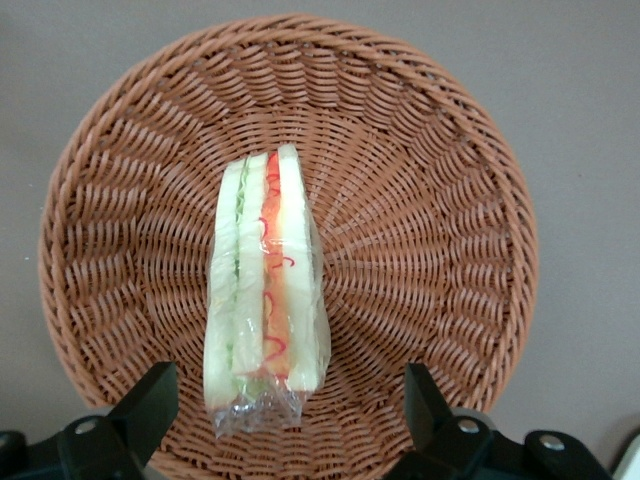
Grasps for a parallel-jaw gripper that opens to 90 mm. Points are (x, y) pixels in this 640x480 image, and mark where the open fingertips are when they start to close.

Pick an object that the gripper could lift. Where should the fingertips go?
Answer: [[193, 283], [341, 270]]

